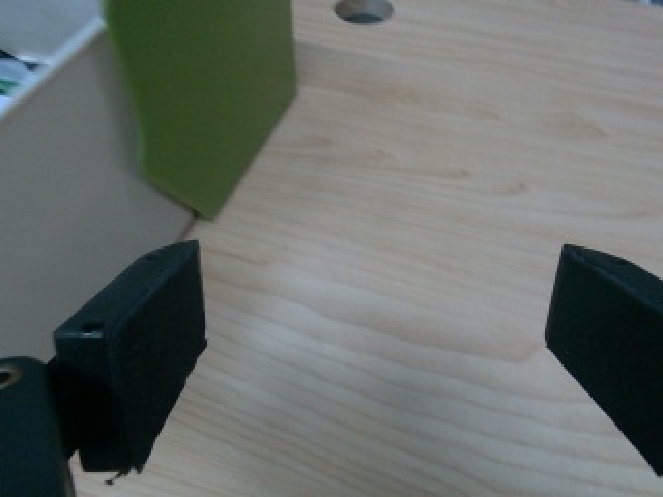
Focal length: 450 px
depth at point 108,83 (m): 0.151
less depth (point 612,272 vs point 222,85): point 612,272
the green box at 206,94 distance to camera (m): 0.199
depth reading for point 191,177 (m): 0.207
